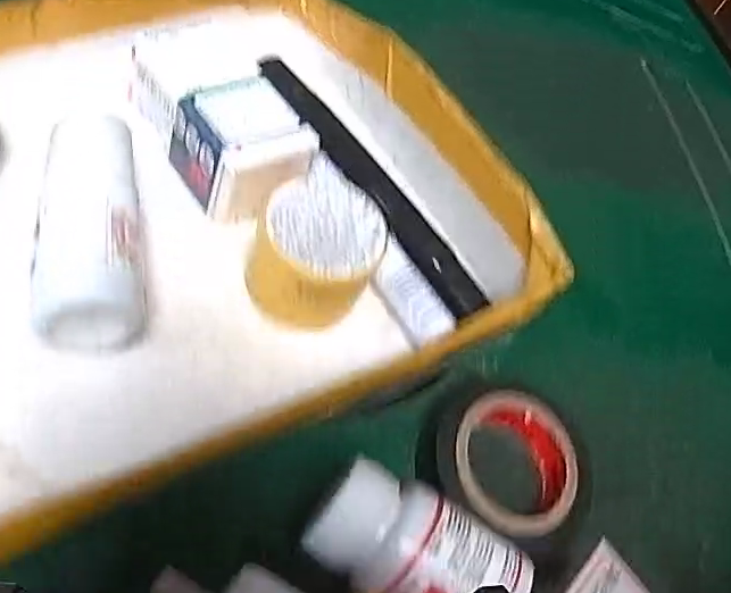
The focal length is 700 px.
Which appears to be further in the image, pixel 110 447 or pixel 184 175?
pixel 184 175

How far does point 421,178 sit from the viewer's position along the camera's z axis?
0.27m

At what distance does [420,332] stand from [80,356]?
11.3 cm

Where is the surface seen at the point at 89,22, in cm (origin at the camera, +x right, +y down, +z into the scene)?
(-10.6, -11.5, 25.2)

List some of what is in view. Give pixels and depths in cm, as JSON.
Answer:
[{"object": "green tabletop", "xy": [658, 259], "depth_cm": 33.2}, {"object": "red tape roll", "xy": [511, 465], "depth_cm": 23.3}]

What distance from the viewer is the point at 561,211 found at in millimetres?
321

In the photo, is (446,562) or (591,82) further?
(591,82)

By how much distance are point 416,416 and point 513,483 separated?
0.134 ft

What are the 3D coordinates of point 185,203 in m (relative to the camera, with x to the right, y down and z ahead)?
(-0.063, -0.034, 0.242)

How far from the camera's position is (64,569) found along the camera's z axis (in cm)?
16.6

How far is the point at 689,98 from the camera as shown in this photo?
457mm

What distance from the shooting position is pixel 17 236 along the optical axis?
0.704 feet

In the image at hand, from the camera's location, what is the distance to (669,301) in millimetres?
318

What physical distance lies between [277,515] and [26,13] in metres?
0.21

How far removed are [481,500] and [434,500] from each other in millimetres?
31

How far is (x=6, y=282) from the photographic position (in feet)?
0.67

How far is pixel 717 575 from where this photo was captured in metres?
0.24
